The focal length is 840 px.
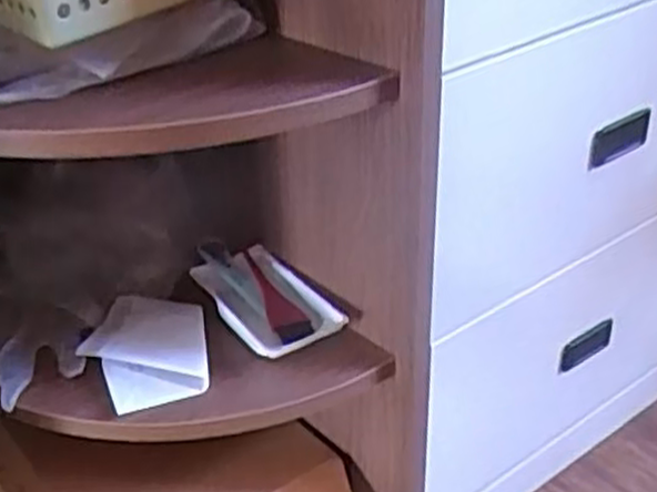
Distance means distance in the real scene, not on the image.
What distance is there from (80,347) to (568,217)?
1.494 feet

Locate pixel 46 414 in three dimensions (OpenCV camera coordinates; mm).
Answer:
(-229, 137, 662)

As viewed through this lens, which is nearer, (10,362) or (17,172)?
(10,362)

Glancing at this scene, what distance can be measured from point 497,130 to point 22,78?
1.193ft

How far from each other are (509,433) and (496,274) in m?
0.213

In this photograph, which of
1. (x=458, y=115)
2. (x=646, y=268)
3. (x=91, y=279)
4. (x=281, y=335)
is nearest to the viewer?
(x=458, y=115)

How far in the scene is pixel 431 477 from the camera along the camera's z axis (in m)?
0.825

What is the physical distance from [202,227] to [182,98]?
0.900ft

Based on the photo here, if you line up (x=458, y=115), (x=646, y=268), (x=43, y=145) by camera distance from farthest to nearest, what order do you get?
(x=646, y=268) > (x=458, y=115) > (x=43, y=145)

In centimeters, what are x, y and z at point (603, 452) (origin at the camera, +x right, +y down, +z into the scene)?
(32.4, 24.7, 101.8)

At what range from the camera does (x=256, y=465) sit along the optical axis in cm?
83.3

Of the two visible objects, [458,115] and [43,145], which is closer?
[43,145]

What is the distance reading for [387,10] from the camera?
66.2 cm

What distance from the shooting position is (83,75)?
0.578 meters

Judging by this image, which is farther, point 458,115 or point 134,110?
point 458,115

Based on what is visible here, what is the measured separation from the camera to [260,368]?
0.711 m

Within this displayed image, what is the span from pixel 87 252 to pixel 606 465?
25.23 inches

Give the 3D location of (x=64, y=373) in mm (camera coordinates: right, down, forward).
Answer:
(-224, 109, 697)

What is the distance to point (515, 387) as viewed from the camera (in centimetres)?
85.2

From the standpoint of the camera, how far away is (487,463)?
0.877 m

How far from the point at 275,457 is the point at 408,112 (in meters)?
0.390

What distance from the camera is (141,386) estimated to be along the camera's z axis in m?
0.684

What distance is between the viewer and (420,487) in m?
0.833
